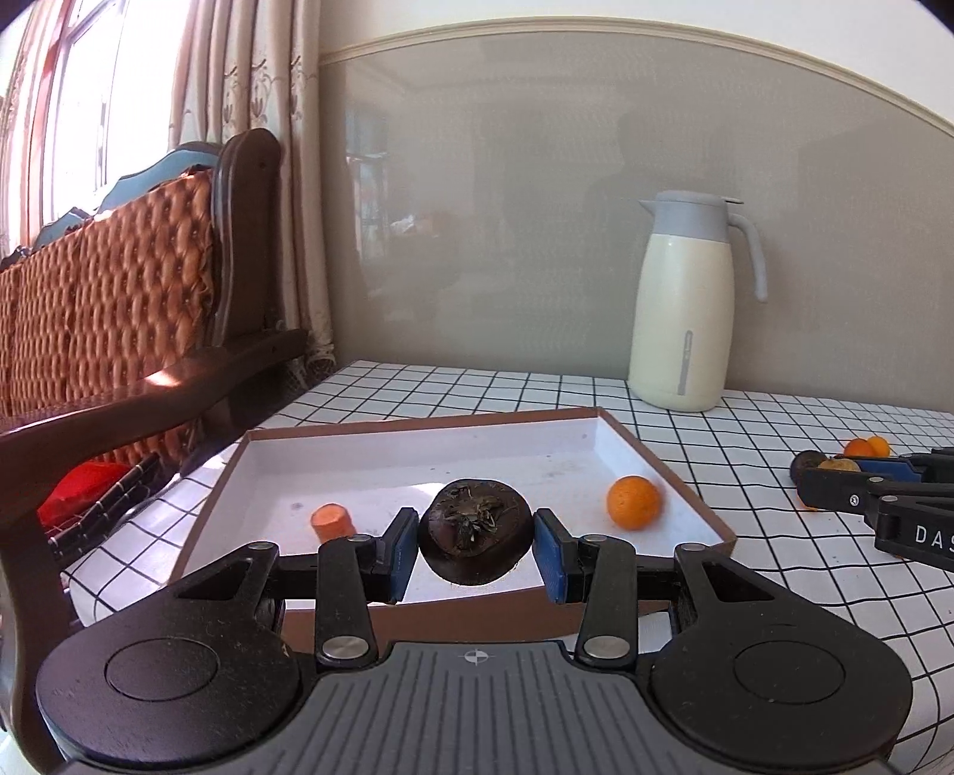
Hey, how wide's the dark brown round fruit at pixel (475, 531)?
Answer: Probably around 33 mm.
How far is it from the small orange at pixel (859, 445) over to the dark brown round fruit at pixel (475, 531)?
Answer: Approximately 476 mm.
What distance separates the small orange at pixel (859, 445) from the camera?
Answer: 354 mm, roughly.
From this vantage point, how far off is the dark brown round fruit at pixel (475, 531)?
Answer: Looks like 131 mm.
